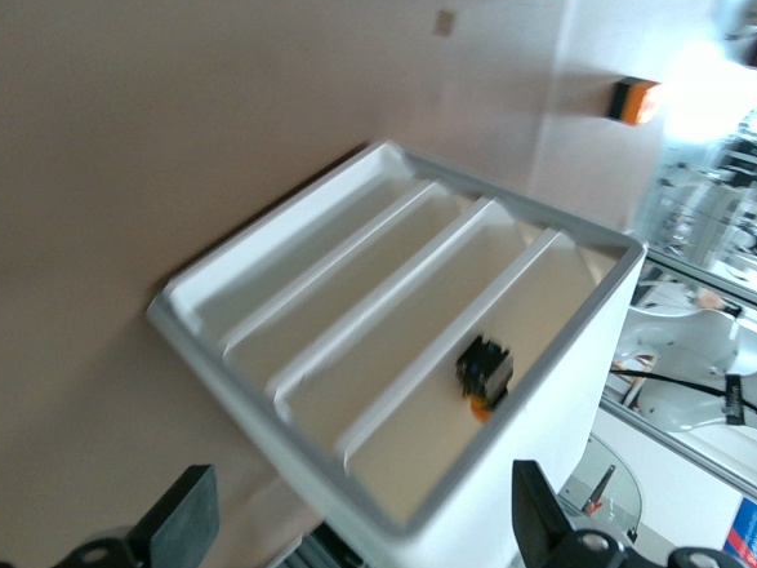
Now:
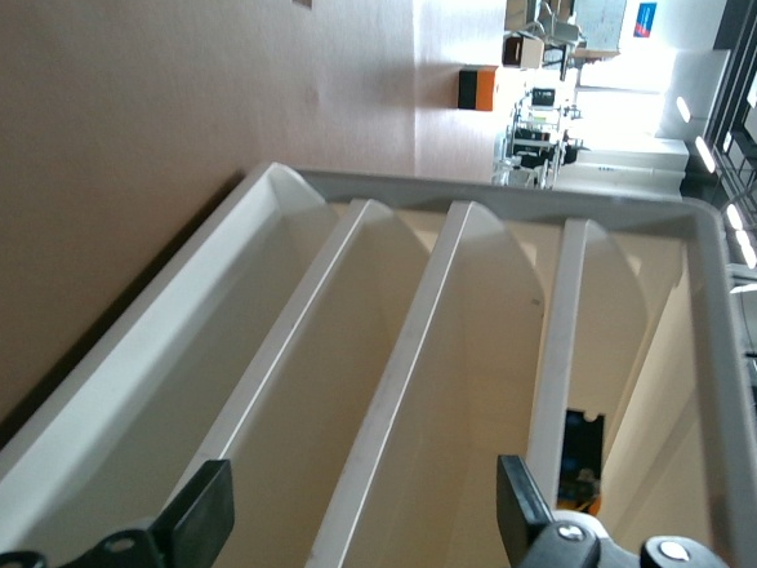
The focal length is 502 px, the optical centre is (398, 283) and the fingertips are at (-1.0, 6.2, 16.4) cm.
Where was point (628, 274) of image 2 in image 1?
[585, 277]
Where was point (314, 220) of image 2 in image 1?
[402, 185]
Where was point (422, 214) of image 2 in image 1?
[467, 199]
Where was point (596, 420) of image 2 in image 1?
[503, 351]
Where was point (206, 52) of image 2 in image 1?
[358, 68]
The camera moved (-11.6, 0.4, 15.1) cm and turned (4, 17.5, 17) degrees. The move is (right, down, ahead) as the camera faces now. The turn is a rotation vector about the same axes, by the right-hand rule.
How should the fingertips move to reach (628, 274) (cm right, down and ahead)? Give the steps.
In image 1: (585, 277)
Lens distortion: small
Corrected for the turn = (585, 277) rotated by (-4, -17.5, -17) degrees = (421, 282)
Disparity in x = 421 - 628 = -207 px
Pixels from centre = 421 - 398 = 23 px
Depth = (focal length · move right - pixels from centre · move ahead) / disparity = (502 · (-11.6) - 23 · 15.1) / (-207) = (-5823.2 - 347.3) / (-207) = -6170.5 / (-207) = 29.8 cm
Right of the camera ≈ 13.8 cm
Down from the camera ≈ -0.5 cm
From the fingertips = (right, down, depth) - fingertips = (13.8, -0.5, 29.8) - (-1.0, 6.2, 16.4) = (14.8, -6.7, 13.4) cm
Is that point where the fingertips would close? no
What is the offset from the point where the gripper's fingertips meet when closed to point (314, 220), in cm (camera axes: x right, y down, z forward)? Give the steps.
In image 1: (402, 185)
Lens distortion: small
Corrected for the turn = (402, 185) rotated by (-4, -17.5, -17) degrees = (222, 243)
Disparity in x = 222 - 314 = -92 px
Pixels from centre = 222 - 398 = -176 px
Depth = (focal length · move right - pixels from centre · move ahead) / disparity = (502 · (-11.6) - (-176) · 15.1) / (-92) = (-5823.2 - (-2657.6)) / (-92) = -3165.6 / (-92) = 34.4 cm
Right of the camera = (x - centre x) · depth / focal length = (314 - 398) · 34.4 / 502 = -5.8 cm
Down from the camera = (y - centre y) · depth / focal length = (220 - 283) · 34.4 / 502 = -4.3 cm
From the fingertips = (right, down, depth) - fingertips = (-5.8, -4.3, 34.4) - (-1.0, 6.2, 16.4) = (-4.8, -10.5, 18.0) cm
Is that point where the fingertips would close? no
